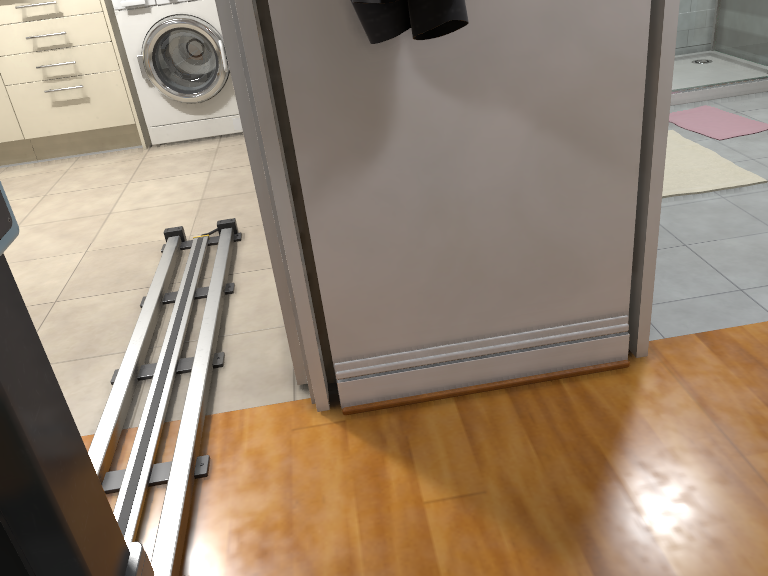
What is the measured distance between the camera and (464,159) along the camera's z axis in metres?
1.371

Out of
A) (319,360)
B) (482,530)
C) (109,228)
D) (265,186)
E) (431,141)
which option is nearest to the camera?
(482,530)

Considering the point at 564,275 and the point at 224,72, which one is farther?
the point at 224,72

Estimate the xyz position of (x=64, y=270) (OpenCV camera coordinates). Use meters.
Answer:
(-1.173, -0.064, 2.506)

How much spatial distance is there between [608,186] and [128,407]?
1.256 meters

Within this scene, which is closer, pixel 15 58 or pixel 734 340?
pixel 734 340

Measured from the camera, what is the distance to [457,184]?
1394 millimetres

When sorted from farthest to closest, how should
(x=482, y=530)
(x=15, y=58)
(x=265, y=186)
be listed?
(x=15, y=58) → (x=265, y=186) → (x=482, y=530)

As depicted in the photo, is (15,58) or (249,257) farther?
(15,58)

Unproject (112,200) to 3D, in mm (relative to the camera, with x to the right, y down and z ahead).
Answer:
(-1248, -402, 3137)

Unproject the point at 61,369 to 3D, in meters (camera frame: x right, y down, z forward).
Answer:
(-0.904, 0.228, 1.913)

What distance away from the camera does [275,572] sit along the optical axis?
1.232m

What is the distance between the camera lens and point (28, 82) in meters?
3.614

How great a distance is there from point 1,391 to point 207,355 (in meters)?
1.131

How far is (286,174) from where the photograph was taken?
1.383 meters

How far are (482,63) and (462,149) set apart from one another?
0.167 meters

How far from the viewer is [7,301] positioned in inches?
28.76

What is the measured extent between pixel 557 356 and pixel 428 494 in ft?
1.572

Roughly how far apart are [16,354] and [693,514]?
1.136m

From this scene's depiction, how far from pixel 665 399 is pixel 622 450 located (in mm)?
203

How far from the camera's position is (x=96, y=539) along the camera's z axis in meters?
0.860

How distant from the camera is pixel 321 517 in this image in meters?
1.333

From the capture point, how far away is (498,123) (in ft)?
4.412
